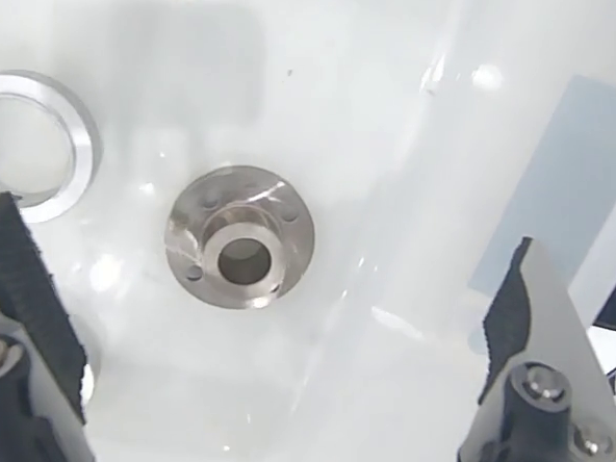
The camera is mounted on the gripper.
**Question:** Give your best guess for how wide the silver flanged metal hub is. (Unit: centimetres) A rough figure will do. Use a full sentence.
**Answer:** The breadth of the silver flanged metal hub is about 6 cm.

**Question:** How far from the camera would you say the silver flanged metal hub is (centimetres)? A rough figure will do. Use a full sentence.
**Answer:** The camera is separated from the silver flanged metal hub by 19 cm.

